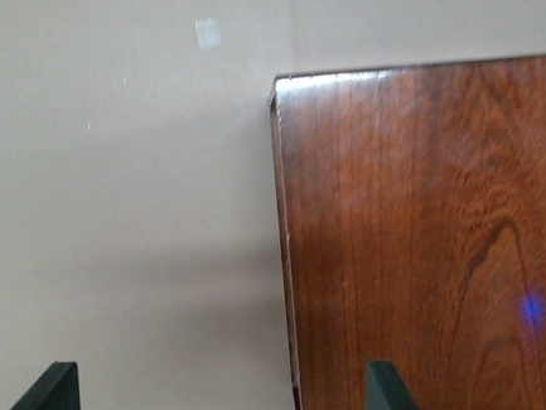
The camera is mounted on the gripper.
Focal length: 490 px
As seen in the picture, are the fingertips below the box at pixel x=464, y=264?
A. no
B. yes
B.
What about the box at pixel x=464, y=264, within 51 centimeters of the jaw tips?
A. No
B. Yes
B.
